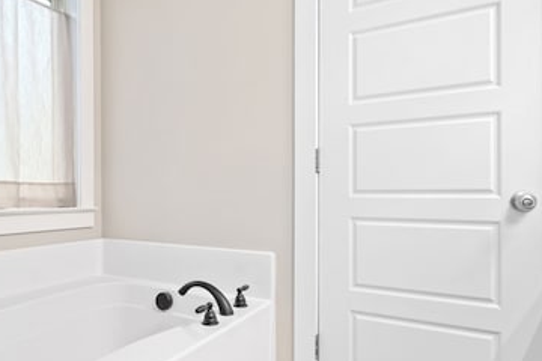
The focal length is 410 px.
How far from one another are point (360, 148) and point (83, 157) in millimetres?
1409

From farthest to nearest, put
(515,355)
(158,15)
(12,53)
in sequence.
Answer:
(158,15) > (12,53) > (515,355)

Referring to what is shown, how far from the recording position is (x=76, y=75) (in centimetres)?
214

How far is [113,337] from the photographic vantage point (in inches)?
71.9

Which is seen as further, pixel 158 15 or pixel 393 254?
pixel 158 15

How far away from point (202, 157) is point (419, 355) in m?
1.21

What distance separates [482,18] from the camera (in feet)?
5.21

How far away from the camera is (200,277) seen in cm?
190

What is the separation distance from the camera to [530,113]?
153 centimetres

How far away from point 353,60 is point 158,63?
3.16 feet

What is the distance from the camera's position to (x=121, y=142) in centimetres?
219

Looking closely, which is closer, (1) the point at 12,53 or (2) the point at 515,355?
(2) the point at 515,355

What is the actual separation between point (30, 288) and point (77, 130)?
870 millimetres

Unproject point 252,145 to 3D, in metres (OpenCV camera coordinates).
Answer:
(-0.10, -0.15, 1.88)

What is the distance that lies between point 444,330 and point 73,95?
6.67 feet

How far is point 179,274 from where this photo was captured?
195 centimetres

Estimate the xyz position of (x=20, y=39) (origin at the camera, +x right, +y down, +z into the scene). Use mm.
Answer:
(-1191, -672, 1841)

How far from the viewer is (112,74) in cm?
223

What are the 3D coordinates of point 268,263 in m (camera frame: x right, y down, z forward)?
(-0.02, 0.36, 1.80)

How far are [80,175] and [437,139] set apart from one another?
66.3 inches

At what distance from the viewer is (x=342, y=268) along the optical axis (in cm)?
172

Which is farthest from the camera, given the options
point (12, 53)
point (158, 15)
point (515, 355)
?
point (158, 15)
